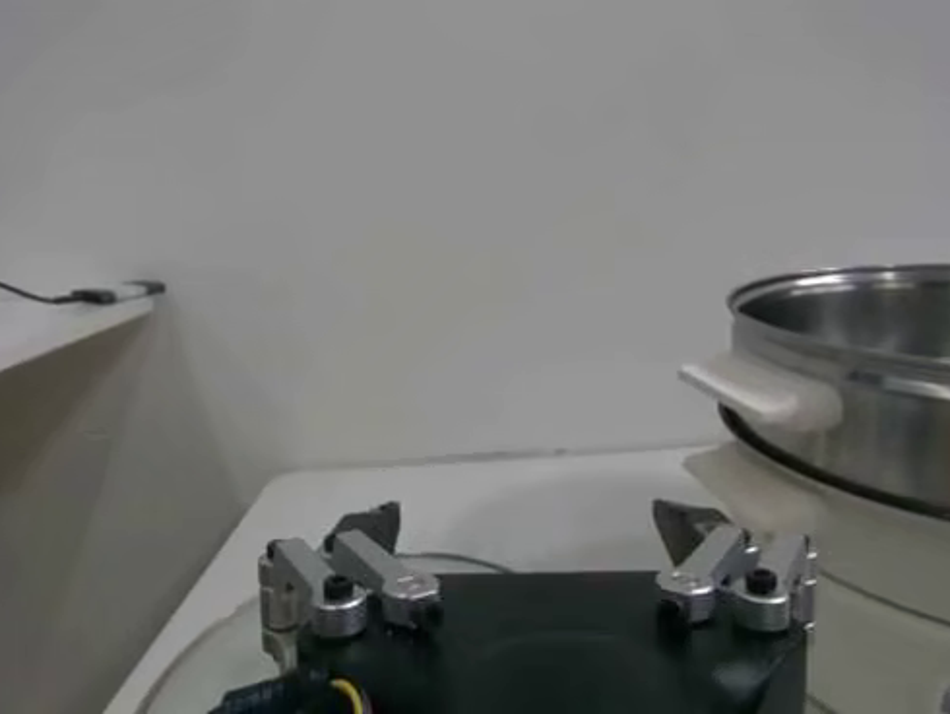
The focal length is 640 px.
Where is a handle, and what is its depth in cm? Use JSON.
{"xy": [776, 398], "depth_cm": 30.9}
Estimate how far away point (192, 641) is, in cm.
44.4
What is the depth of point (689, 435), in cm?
72.3
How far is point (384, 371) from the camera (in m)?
0.70
